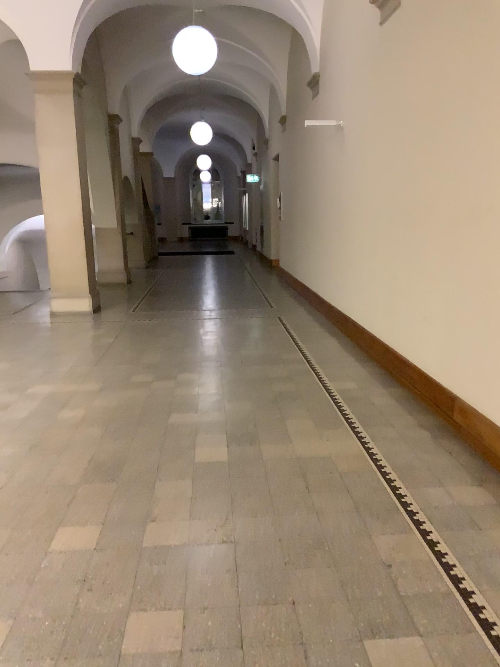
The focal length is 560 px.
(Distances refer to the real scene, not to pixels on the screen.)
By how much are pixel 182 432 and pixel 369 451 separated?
1.19 m

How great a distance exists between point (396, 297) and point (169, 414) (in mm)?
2173

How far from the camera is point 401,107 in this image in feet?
14.7

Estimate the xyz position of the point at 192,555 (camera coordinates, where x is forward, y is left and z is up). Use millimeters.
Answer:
(2326, 235, -957)

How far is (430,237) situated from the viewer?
3959 mm

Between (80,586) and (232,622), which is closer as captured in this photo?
(232,622)

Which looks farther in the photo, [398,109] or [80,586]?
[398,109]

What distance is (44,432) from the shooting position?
3602 millimetres

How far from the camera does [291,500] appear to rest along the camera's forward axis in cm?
276

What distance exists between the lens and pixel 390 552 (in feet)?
7.62

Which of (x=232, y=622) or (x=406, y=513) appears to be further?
(x=406, y=513)

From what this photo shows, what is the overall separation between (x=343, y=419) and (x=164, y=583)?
1.94 meters

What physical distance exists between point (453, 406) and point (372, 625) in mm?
1874

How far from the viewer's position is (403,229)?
4500 millimetres

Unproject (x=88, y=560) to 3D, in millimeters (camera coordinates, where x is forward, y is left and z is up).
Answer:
(2291, 661, -964)

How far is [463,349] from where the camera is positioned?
3455mm

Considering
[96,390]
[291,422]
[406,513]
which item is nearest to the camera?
[406,513]

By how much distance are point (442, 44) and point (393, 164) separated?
1.16 m

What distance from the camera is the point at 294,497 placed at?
278cm

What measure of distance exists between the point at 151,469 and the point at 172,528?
625 mm

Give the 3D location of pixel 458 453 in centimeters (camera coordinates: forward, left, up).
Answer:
(320, -121, -73)

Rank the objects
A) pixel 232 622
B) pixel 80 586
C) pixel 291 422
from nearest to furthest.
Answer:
pixel 232 622 → pixel 80 586 → pixel 291 422

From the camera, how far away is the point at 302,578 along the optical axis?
217 centimetres
